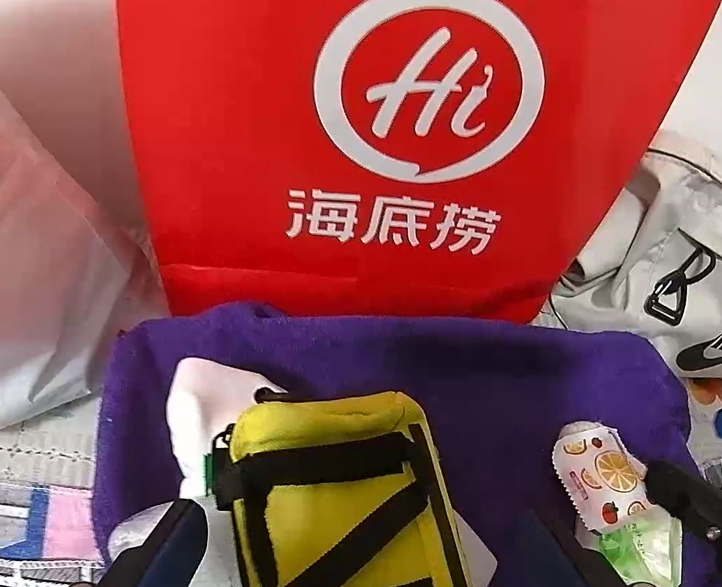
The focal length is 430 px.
For this image, determine the depth of the purple towel seen at column 508, row 379.
Answer:
25 cm.
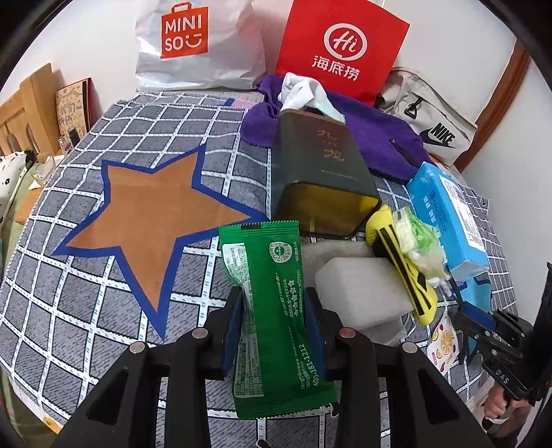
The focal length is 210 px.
For this image, determine the depth of the purple towel seen at column 380, row 137.
Answer:
35 cm.
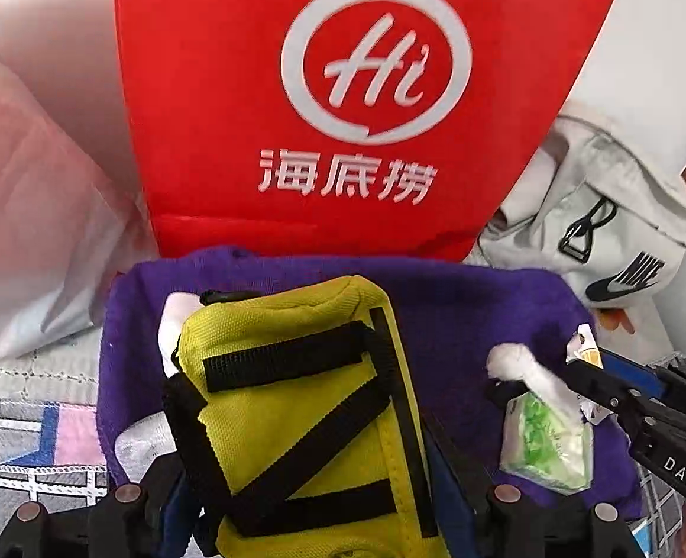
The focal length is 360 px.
For this image, determine the depth of the red shopping bag seen at column 322, row 94.
Answer:
15 cm.
